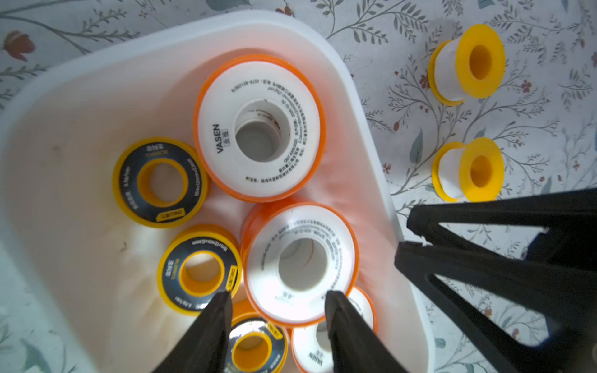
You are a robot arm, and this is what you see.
**Looking at this photo, is the point at x=382, y=71 or the point at x=307, y=294 farther from where the picture was taken?**
The point at x=382, y=71.

**Under 10 cm from the camera, the point at x=499, y=186? Write 1 for yes and 0 for no.**
0

**Give me the depth of the point at x=315, y=81.**
About 12.0 cm.

**How far off is the point at x=298, y=158 from whoever took this picture?**
About 11.5 cm.

**Along the viewing direction, how far away is the point at x=239, y=122?**
About 11.7 cm.

**So how far away from us is the point at x=150, y=198 in this picture?**
About 13.4 cm.

